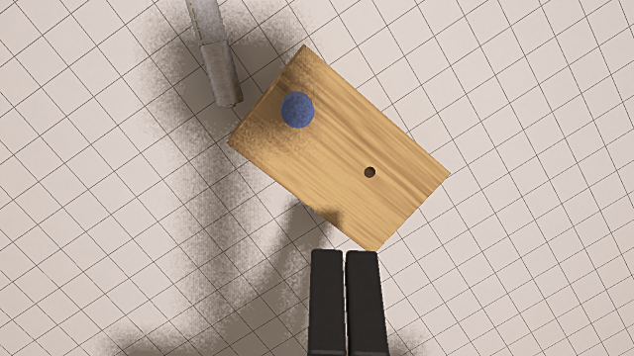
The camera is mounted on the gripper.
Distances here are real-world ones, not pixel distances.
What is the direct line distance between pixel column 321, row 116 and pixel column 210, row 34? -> 48 mm
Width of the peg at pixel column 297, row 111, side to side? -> 11 mm
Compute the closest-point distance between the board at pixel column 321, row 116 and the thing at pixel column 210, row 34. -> 4 mm
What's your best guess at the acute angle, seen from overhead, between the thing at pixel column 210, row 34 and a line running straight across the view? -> 77 deg
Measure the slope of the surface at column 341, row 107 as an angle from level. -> 0 deg
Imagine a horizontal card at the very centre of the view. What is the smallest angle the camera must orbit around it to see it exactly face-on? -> 18 deg
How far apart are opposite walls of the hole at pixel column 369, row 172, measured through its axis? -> 4 mm
